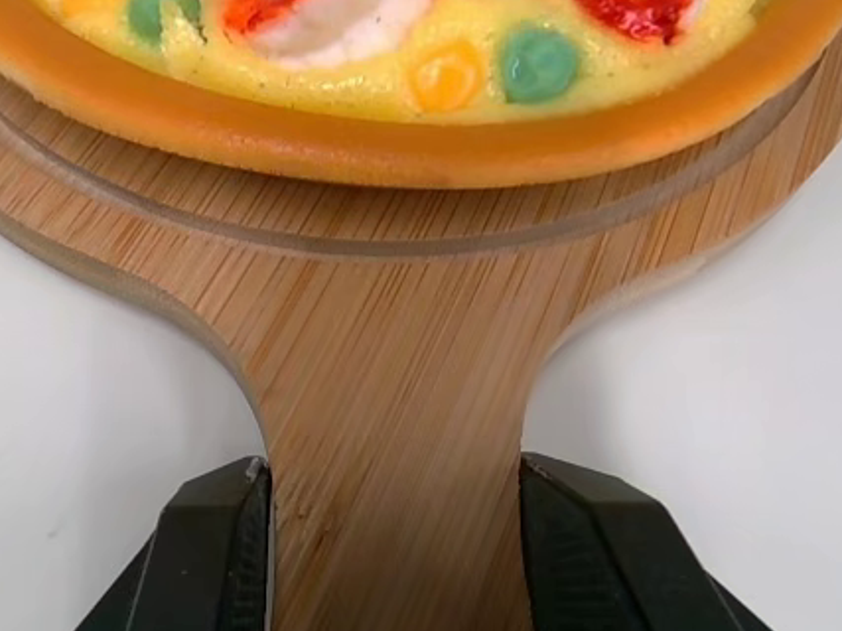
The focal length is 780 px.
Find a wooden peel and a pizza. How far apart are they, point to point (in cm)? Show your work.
Wooden peel: pixel (385, 324), depth ~ 10.3 cm
Pizza: pixel (359, 24), depth ~ 9.7 cm
Offset in the image plane ~ 3.7 cm
Depth offset = 10.3 - 9.7 = 0.6 cm
Total distance = sqrt(offset in the image plane**2 + depth offset**2) = sqrt(3.7**2 + 0.6**2) = 3.7 cm
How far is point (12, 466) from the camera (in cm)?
10.8
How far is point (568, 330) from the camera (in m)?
0.104
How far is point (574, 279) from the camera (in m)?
0.105
